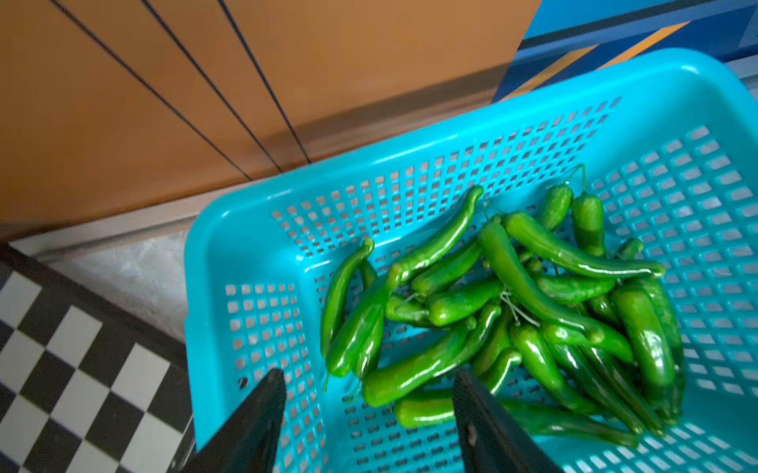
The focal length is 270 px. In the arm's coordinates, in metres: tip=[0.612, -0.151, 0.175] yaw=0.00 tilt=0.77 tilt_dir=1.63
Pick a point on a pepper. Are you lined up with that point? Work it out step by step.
Pepper: at (333, 316)
Going straight down, the gripper lands at: (381, 347)
Gap right in the image ~ -0.041 m
Gap up in the image ~ 0.023 m
Image right, in the arm's axes = (cos(yaw), sin(yaw)) = (cos(0.00), sin(0.00)) = (1.000, 0.000)
Image up, in the arm's axes = (-sin(yaw), cos(yaw)) = (0.000, 1.000)
Move = gap right * image right + gap up * image up = -0.041 * (1.000, 0.000) + 0.023 * (0.000, 1.000) = (-0.041, 0.023) m
Goal = tip + move = (0.612, -0.151) + (-0.041, 0.023) = (0.571, -0.128) m
Distance to move = sqrt((-0.041)**2 + 0.023**2) = 0.047 m
Lined up (within 0.02 m)? 0.047 >= 0.02, so no
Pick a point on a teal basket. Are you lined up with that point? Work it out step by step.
Teal basket: at (656, 119)
Going straight down, the gripper lands at: (381, 347)
Gap right in the image ~ 0.203 m
Gap up in the image ~ 0.149 m
Image right, in the arm's axes = (cos(yaw), sin(yaw)) = (cos(0.00), sin(0.00)) = (1.000, 0.000)
Image up, in the arm's axes = (-sin(yaw), cos(yaw)) = (0.000, 1.000)
Move = gap right * image right + gap up * image up = 0.203 * (1.000, 0.000) + 0.149 * (0.000, 1.000) = (0.203, 0.149) m
Goal = tip + move = (0.612, -0.151) + (0.203, 0.149) = (0.815, -0.002) m
Distance to move = sqrt(0.203**2 + 0.149**2) = 0.252 m
Lined up (within 0.02 m)? 0.252 >= 0.02, so no
